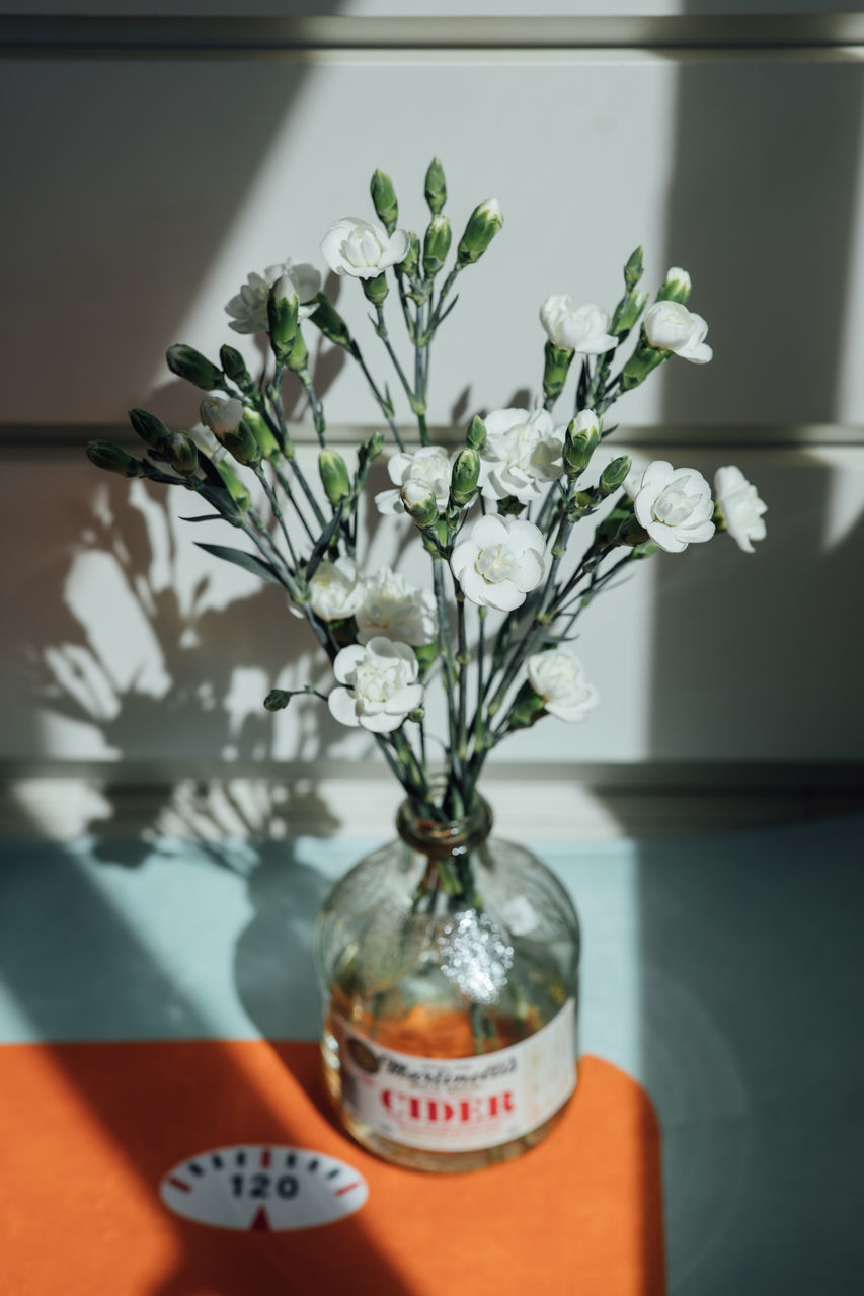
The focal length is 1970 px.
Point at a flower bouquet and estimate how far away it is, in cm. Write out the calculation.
Position in the image: (461, 634)
Endpoints: (429, 167), (461, 1162)
Apparent size = √((461 − 429)² + (1162 − 167)²) = 996 px
Physical size ≈ 36.9 cm
Distance = focal length × physical size ÷ apparent size = 1970 × 36.9 ÷ 996 = 73.0 cm
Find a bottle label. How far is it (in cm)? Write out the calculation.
Position in the image: (458, 1087)
Endpoints: (344, 1096), (575, 1079)
Apparent size = √((575 − 344)² + (1096 − 1079)²) = 232 px
Physical size ≈ 9.2 cm
Distance = focal length × physical size ÷ apparent size = 1970 × 9.2 ÷ 232 = 78.1 cm
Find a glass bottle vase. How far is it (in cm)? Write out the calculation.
Position in the image: (448, 995)
Endpoints: (445, 822), (451, 1169)
Apparent size = √((451 − 445)² + (1169 − 822)²) = 347 px
Physical size ≈ 13.9 cm
Distance = focal length × physical size ÷ apparent size = 1970 × 13.9 ÷ 347 = 78.9 cm
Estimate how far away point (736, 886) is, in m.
0.945
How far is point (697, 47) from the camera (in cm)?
79.3
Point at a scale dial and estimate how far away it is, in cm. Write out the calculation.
Position in the image: (263, 1188)
Endpoints: (160, 1188), (368, 1188)
Apparent size = 368 − 160 = 208 px
Physical size ≈ 8.5 cm
Distance = focal length × physical size ÷ apparent size = 1970 × 8.5 ÷ 208 = 80.5 cm
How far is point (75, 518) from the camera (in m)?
0.892
